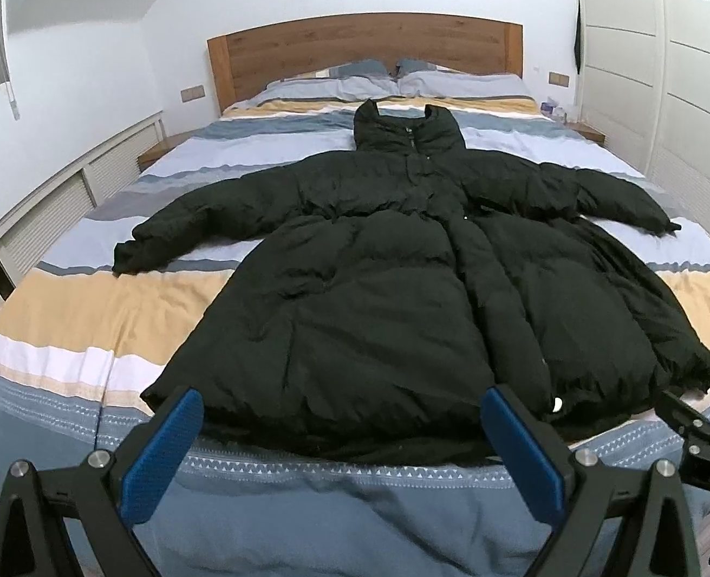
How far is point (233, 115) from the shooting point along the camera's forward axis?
1378mm

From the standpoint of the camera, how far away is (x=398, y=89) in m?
1.434

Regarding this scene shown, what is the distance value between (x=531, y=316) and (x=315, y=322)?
0.639ft

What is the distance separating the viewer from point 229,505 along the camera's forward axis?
0.693ft

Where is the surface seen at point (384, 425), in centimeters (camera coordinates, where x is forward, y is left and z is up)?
(21.1, -2.0, -9.2)

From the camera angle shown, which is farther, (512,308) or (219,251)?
(219,251)

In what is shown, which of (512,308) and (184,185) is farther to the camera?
(184,185)

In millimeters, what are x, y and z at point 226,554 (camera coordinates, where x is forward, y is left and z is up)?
(177, 94, -201)

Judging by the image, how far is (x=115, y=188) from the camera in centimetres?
142.9

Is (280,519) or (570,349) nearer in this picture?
(280,519)

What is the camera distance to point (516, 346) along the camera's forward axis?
0.780ft

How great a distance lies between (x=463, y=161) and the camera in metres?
0.613

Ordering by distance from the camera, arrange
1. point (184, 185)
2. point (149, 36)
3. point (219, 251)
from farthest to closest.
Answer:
point (149, 36) > point (184, 185) > point (219, 251)

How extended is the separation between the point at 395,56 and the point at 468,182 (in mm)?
1564

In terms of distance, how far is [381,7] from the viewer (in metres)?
1.353

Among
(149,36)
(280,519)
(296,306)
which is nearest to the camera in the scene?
(280,519)

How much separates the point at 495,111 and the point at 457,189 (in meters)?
1.068

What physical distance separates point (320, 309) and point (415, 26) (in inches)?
74.90

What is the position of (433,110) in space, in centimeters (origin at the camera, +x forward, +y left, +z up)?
(74.3, -20.3, 45.2)

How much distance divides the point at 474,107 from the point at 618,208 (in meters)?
1.051

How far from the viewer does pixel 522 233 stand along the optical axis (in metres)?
0.374

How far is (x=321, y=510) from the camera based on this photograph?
21.2 centimetres

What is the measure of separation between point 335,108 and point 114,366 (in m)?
1.332
